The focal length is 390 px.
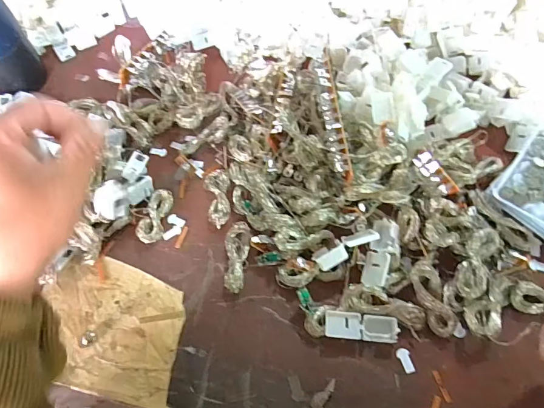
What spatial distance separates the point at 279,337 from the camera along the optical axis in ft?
1.02

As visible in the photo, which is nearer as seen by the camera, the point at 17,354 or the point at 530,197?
the point at 17,354

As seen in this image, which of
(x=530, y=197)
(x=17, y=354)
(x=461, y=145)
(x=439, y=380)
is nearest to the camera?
(x=17, y=354)

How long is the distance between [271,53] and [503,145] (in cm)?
25.5

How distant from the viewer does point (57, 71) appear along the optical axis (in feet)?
1.56

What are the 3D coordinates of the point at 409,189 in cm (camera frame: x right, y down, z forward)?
(12.7, -1.4, 35.8)

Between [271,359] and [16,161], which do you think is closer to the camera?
[16,161]

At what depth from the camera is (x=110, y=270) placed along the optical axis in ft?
1.14

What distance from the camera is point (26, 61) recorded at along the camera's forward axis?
0.43 m

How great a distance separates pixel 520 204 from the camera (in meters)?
0.33

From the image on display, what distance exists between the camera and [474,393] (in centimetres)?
28.7

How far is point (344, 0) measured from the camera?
451 millimetres

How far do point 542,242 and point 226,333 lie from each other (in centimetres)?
28.1

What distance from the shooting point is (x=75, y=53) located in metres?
0.48

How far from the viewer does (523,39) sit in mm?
394

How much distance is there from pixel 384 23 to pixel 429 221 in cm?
25.5

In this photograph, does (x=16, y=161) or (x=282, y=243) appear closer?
(x=16, y=161)

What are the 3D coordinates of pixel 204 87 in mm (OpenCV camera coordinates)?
(-73, -126, 418)

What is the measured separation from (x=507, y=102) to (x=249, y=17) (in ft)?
0.99

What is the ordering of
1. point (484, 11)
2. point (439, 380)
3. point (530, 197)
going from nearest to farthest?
point (439, 380) → point (530, 197) → point (484, 11)

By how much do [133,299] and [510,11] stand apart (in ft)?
1.56

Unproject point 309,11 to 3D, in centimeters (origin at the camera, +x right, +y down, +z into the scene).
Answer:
(4.5, -22.6, 45.4)

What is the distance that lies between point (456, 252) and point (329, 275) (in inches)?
4.15
